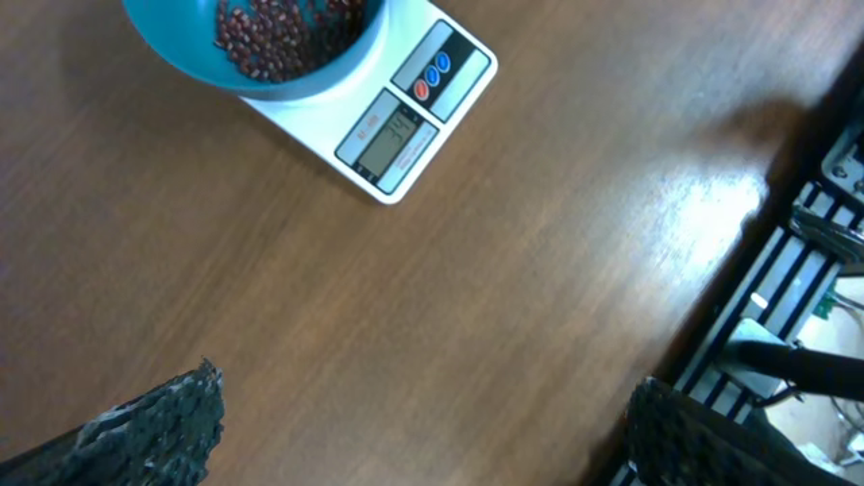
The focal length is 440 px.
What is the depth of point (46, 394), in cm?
33.7
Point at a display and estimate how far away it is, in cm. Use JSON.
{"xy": [397, 132], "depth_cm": 34.6}
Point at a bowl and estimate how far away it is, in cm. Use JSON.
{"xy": [176, 22], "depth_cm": 29.3}
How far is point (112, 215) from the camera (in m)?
0.351
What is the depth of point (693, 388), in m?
0.342
